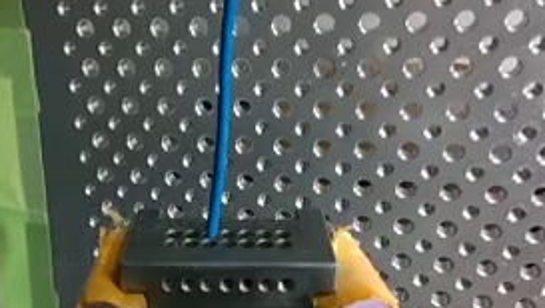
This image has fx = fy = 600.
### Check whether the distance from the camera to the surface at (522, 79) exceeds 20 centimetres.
yes

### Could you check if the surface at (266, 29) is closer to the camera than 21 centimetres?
no

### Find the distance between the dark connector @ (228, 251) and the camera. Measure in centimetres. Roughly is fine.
Its depth is about 12 centimetres.

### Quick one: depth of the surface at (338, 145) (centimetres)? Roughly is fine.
The surface at (338, 145) sits about 30 centimetres away.

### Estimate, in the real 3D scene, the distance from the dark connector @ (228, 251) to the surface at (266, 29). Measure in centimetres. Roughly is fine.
Best guess: 19 centimetres.

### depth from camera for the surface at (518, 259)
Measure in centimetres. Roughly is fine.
Maybe 30 centimetres.

